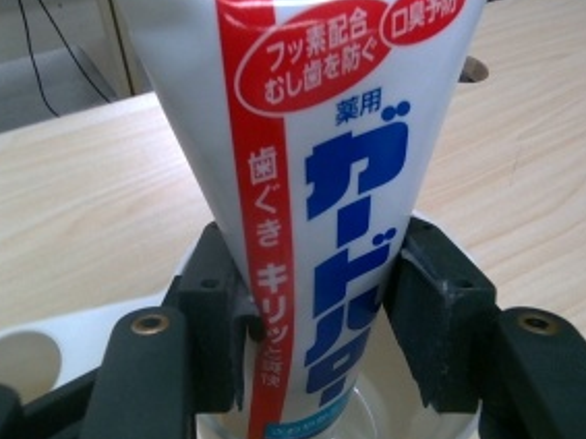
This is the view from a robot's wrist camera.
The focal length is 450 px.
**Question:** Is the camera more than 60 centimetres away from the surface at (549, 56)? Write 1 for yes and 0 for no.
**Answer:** 0

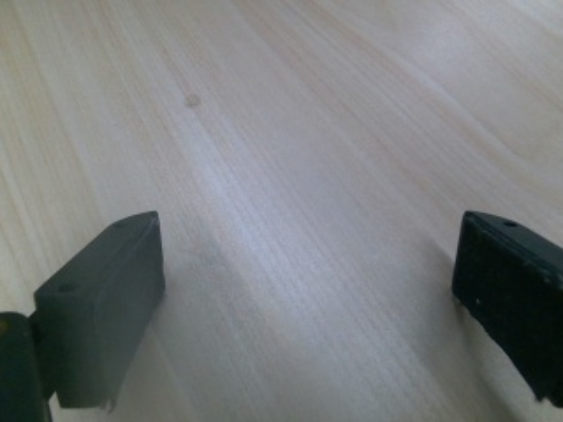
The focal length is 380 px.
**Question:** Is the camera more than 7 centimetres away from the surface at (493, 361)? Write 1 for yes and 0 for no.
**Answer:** 1

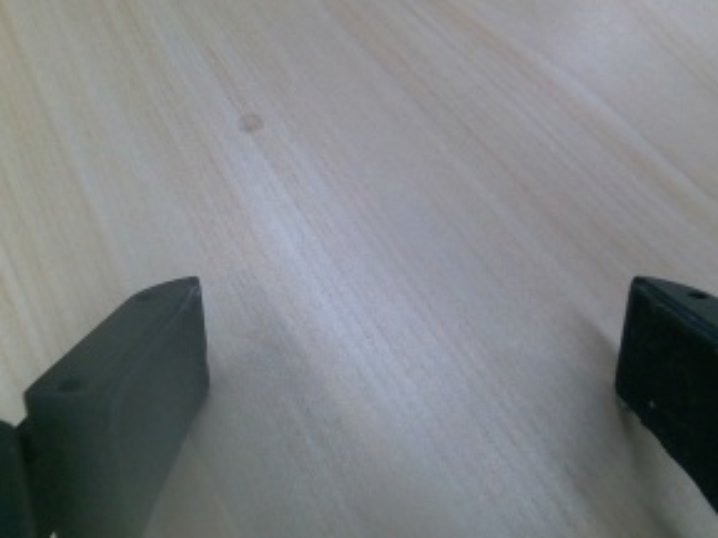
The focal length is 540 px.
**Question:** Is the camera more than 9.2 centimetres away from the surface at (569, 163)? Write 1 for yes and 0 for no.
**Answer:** 1

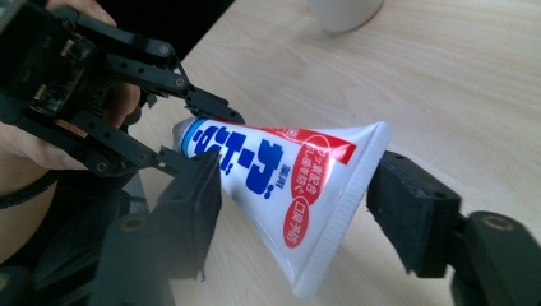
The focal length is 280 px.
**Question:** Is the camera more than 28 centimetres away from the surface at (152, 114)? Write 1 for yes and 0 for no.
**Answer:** 1

